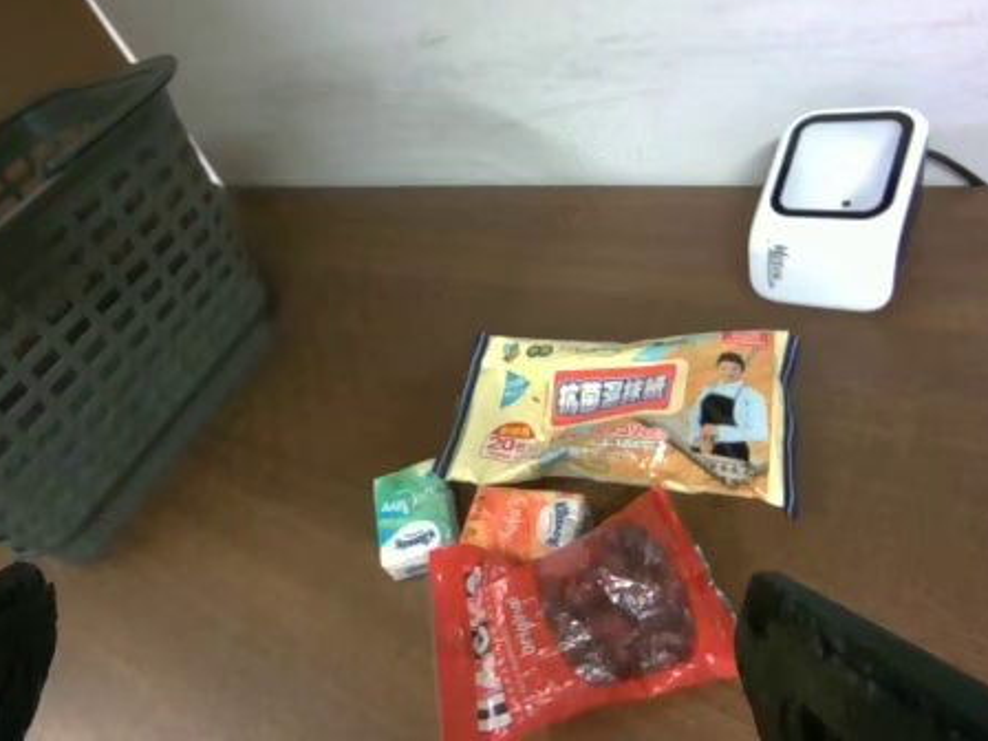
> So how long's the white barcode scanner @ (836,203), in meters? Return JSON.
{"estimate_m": 0.139}
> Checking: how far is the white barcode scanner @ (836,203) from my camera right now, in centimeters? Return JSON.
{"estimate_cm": 47.7}
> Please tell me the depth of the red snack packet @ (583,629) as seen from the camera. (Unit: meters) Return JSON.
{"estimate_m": 0.374}
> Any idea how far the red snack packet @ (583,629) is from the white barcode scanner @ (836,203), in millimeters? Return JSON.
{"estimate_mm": 330}
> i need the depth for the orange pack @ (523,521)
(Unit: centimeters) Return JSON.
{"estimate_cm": 44.9}
